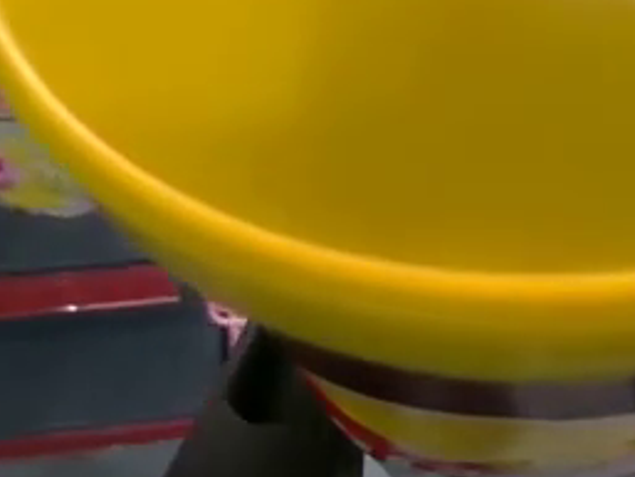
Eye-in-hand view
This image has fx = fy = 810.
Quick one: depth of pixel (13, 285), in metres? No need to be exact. It's roughly 0.75 metres from the lens.
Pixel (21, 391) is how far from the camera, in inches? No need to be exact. It's about 43 inches away.
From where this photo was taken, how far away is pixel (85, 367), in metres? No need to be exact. Roughly 1.11 metres from the viewpoint.
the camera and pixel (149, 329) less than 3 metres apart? yes
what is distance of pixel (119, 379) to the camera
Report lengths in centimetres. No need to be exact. Approximately 110 centimetres.
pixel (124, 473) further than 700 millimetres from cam yes
